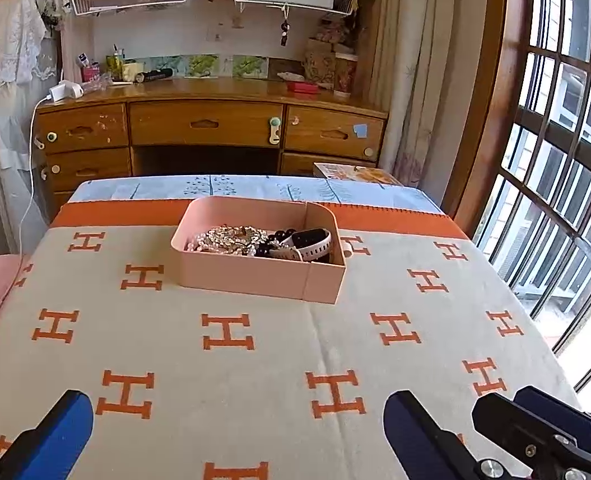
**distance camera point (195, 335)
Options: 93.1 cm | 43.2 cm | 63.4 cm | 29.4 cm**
29.4 cm

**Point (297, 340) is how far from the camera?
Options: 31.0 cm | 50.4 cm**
31.0 cm

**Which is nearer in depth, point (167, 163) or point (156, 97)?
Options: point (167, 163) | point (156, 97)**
point (156, 97)

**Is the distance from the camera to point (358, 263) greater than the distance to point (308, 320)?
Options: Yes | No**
Yes

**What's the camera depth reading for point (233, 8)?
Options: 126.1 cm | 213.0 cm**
126.1 cm

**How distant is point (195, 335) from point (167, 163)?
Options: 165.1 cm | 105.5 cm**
105.5 cm

